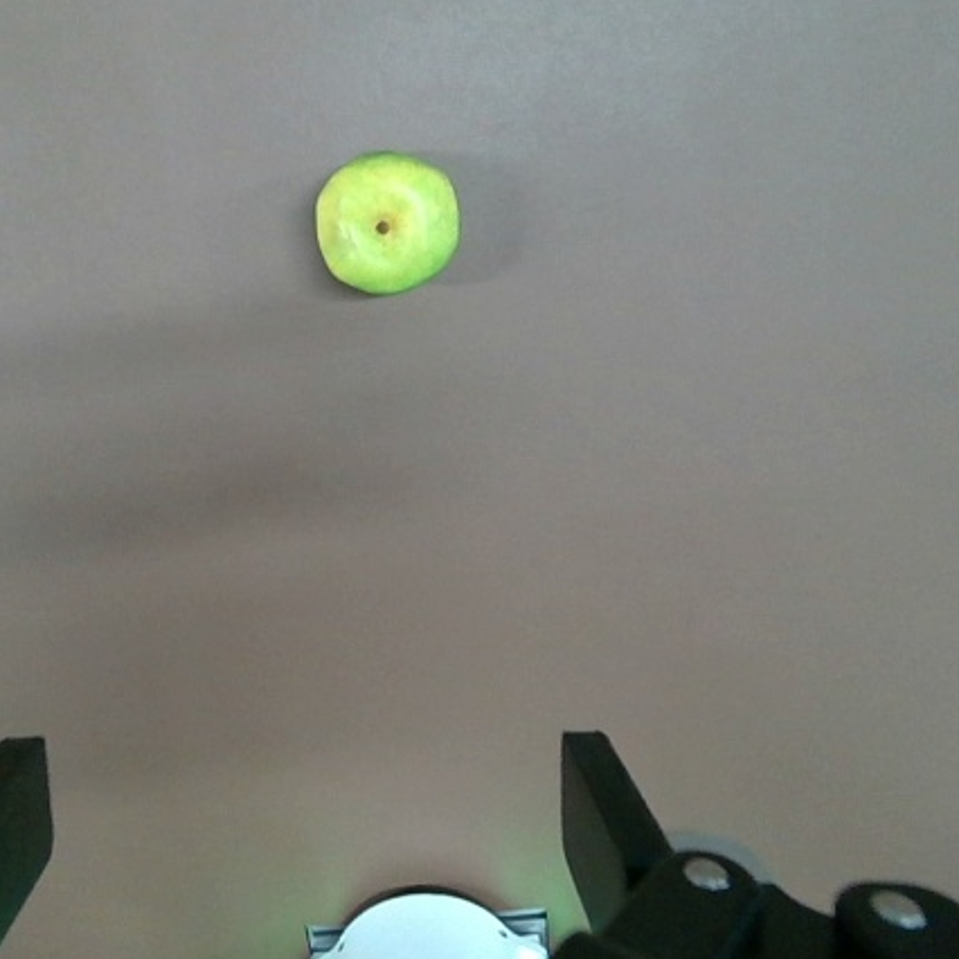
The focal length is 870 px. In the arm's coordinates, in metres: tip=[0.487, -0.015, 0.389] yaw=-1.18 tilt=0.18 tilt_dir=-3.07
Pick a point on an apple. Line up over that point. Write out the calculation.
Apple: pixel (386, 205)
Where the gripper would land: (373, 353)
Error right in the image ≈ 0.010 m
Error up in the image ≈ 0.090 m
Image right, in the arm's axes = (cos(yaw), sin(yaw)) = (cos(-1.18), sin(-1.18)) = (0.381, -0.925)
Image up, in the arm's axes = (-sin(yaw), cos(yaw)) = (0.925, 0.381)
Move = error right · image right + error up · image up = 0.010 · (0.381, -0.925) + 0.090 · (0.925, 0.381) = (0.087, 0.025) m
Goal = tip + move = (0.487, -0.015) + (0.087, 0.025) = (0.574, 0.010) m
Length of the move = √(0.087² + 0.025²) = 0.091 m
Already lined up (within 0.02 m)? 0.091 ≥ 0.02, so no
